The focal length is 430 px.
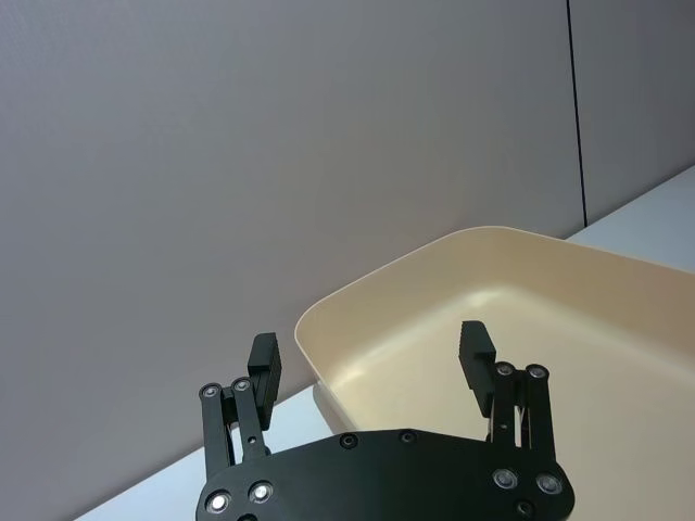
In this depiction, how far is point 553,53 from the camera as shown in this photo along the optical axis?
0.46 metres

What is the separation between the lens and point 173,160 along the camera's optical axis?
1.061ft

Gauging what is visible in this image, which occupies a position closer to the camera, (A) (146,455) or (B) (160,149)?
(B) (160,149)

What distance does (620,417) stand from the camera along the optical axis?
30.3 cm

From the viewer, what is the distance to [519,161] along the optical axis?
48.1 centimetres

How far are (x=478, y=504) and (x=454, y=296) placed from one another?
37.5 cm

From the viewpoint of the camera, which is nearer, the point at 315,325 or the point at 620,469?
the point at 620,469

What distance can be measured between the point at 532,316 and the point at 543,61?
0.900 feet

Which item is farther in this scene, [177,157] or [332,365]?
[332,365]

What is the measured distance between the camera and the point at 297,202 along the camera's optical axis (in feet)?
1.24

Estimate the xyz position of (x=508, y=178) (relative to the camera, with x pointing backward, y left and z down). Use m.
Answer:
(-0.480, -0.179, -0.085)

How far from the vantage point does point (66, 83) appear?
0.926 feet

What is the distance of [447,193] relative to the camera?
0.45 metres

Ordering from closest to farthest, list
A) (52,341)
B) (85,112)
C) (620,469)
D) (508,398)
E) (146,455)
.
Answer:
1. (508,398)
2. (620,469)
3. (85,112)
4. (52,341)
5. (146,455)

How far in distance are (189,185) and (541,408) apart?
0.29 meters

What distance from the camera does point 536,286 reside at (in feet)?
1.40

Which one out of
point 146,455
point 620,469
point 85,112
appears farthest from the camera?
point 146,455

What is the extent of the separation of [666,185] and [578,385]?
0.43 metres

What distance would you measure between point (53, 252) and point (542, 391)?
32.2 cm

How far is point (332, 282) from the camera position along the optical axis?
1.364 ft

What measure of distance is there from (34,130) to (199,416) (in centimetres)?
26.2

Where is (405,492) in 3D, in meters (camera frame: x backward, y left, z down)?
(-0.109, -0.014, 0.061)

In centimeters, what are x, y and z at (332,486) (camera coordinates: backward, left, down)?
(-11.2, 0.4, 6.1)
